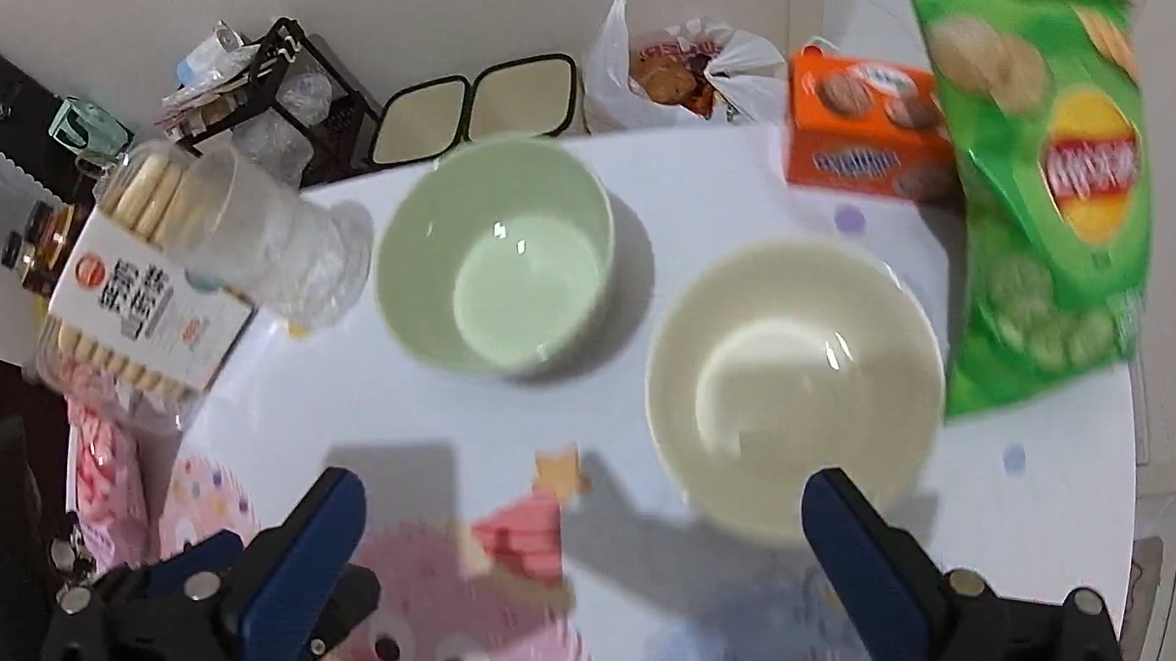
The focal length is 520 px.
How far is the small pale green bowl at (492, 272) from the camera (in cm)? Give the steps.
True size: about 12.0 cm
Opposite edges: (486, 372), (503, 137)
Size in pixels = sqrt((503 - 486)^2 + (372 - 137)^2) = 236 px
Depth = focal length * true size / size in pixels = 520 * 12.0 / 236 = 26.4 cm
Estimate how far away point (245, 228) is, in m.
0.223
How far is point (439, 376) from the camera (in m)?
0.277
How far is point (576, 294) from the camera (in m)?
0.265
